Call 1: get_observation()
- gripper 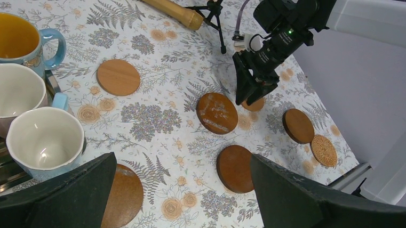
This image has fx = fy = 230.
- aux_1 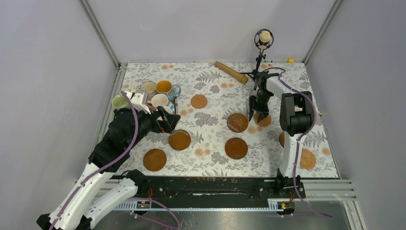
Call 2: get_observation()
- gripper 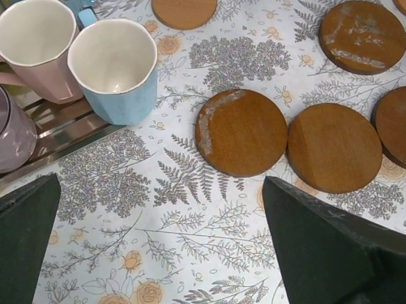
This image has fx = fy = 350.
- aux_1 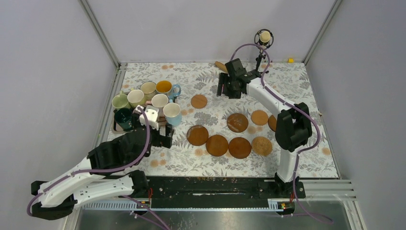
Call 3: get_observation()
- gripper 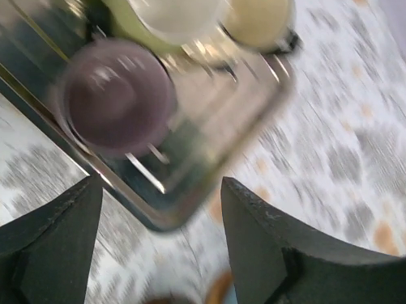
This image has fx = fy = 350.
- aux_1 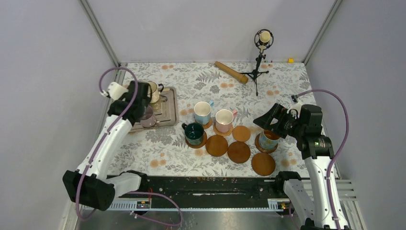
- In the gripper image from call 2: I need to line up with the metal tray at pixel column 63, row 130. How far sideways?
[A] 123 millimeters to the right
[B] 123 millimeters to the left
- [B]
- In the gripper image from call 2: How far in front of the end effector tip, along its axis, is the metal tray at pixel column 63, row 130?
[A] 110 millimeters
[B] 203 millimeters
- [B]
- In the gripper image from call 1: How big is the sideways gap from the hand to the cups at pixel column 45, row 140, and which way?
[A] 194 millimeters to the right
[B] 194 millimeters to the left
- [B]
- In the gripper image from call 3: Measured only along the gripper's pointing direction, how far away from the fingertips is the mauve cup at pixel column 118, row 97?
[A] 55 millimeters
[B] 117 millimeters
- [B]
